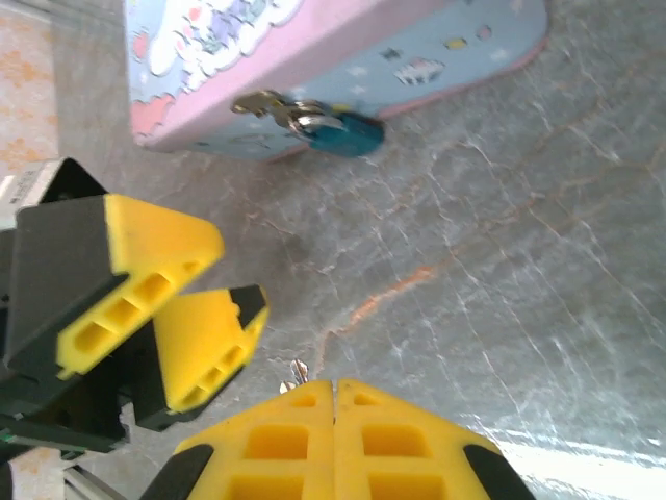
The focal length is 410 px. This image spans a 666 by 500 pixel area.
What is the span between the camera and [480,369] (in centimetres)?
15.8

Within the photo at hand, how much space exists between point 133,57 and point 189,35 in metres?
0.06

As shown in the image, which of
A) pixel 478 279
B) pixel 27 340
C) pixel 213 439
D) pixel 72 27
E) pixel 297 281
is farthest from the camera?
pixel 72 27

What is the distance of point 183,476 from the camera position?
0.06 meters

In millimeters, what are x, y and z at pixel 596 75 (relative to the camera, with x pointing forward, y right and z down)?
(130, 84, -55)

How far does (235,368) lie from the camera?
191 mm

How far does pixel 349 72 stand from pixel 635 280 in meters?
0.11

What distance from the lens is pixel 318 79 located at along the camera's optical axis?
137 mm

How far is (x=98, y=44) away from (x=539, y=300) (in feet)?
1.73

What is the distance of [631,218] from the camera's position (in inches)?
4.91

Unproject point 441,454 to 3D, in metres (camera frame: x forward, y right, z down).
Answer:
(0.061, 0.016, 0.032)

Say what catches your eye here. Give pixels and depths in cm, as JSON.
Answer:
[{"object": "key", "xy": [299, 371], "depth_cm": 23.1}]

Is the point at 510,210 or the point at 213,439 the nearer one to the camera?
the point at 213,439

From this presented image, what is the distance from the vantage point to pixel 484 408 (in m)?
0.16

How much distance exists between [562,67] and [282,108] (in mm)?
100

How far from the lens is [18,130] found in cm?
60.7

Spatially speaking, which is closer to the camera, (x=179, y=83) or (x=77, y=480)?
(x=179, y=83)

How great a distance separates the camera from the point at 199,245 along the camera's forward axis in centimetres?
14.0
